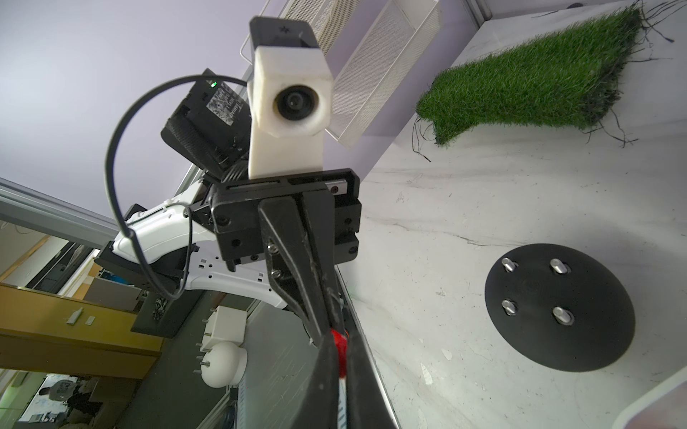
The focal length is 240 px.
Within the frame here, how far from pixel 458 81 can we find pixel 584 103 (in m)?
0.247

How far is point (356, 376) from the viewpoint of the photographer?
0.071 m

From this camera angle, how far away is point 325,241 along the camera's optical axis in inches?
5.42

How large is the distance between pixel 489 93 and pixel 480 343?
1.291 ft

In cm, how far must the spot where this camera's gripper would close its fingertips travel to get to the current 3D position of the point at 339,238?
9.9

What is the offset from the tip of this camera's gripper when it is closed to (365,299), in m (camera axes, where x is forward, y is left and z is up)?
(0.438, -0.057, -0.136)

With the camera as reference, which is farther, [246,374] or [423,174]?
[246,374]

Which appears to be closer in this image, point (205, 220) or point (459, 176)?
point (205, 220)

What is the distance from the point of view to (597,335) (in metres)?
0.205

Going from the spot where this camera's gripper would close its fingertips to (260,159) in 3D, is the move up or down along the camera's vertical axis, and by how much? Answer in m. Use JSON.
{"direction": "up", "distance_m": 0.079}

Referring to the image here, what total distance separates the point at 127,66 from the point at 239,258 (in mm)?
604

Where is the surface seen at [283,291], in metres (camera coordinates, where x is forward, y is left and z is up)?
(0.144, 0.033, -0.046)

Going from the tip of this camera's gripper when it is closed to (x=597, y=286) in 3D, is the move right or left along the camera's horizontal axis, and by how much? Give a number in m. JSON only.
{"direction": "right", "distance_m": 0.227}

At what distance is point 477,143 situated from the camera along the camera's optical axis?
0.489 metres

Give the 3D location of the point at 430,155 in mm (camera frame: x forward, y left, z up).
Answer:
(574, -217, 120)

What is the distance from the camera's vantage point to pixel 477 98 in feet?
1.497

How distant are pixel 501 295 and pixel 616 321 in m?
0.081

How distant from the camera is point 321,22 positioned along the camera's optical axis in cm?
43.8

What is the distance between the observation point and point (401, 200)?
1.909 ft

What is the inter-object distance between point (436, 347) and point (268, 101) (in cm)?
41.7

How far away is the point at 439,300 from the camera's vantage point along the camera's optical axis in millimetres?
412

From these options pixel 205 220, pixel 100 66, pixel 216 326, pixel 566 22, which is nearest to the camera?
pixel 205 220

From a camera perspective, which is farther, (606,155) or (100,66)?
(100,66)

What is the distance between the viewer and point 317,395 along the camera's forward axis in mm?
65

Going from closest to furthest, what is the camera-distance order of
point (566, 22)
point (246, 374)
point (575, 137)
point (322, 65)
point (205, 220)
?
point (322, 65), point (205, 220), point (575, 137), point (566, 22), point (246, 374)

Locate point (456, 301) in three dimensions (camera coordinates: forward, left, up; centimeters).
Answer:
(39.1, -19.0, -13.9)

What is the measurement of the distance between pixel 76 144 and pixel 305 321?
753 mm
